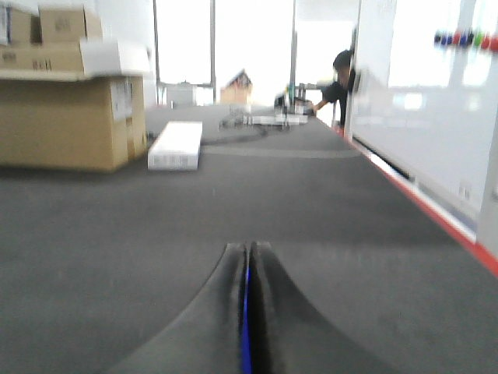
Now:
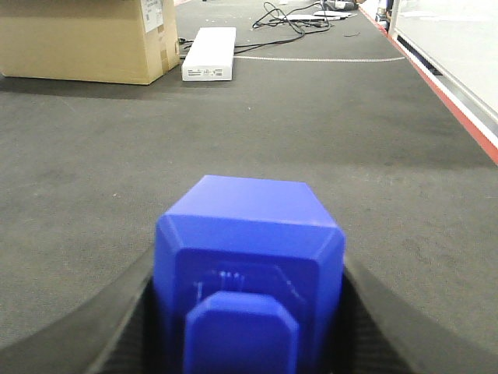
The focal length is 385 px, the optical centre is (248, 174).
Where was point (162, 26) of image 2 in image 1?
[130, 118]
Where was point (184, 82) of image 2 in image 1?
[149, 171]
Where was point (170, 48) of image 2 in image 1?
[138, 139]
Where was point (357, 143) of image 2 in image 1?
[322, 224]
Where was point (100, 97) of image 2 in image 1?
[59, 183]
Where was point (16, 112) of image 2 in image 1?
out of view
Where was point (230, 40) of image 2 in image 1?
[197, 133]
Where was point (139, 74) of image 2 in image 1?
[103, 160]
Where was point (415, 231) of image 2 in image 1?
[388, 307]
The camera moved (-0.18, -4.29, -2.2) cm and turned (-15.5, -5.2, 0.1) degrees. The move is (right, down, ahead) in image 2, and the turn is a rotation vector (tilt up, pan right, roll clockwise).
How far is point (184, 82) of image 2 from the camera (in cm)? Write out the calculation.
In image 1: (149, 171)
Lens distortion: small
Without the rotation = (149, 171) rotated by (15.5, 5.2, -0.1) degrees = (182, 65)
Parallax in y = 65 - 82 = -17 px
Pixels from centre = 65 - 174 = -109 px
Depth = (focal length * move down - pixels from centre * move ahead) / parallax = (385 * (-4.29) - (-109) * (-2.2)) / (-17) = (-1651.65 - 239.8) / (-17) = -1891.45 / (-17) = 111.3 cm
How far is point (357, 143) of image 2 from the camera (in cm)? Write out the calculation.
In image 1: (322, 224)
Lens distortion: small
Without the rotation = (322, 224) rotated by (15.5, 5.2, -0.1) degrees = (359, 119)
Parallax in y = 119 - 143 = -24 px
Pixels from centre = 119 - 174 = -55 px
Depth = (focal length * move down - pixels from centre * move ahead) / parallax = (385 * (-4.29) - (-55) * (-2.2)) / (-24) = (-1651.65 - 121) / (-24) = -1772.65 / (-24) = 73.9 cm
